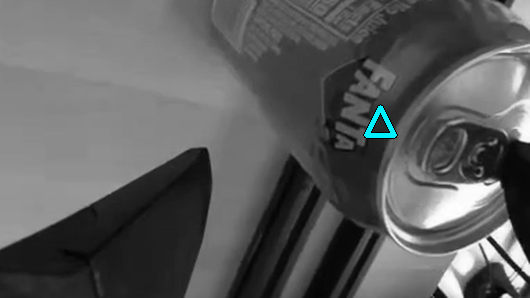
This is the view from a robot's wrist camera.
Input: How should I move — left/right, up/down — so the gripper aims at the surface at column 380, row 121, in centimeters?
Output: 0.4 to the right, 1.9 up
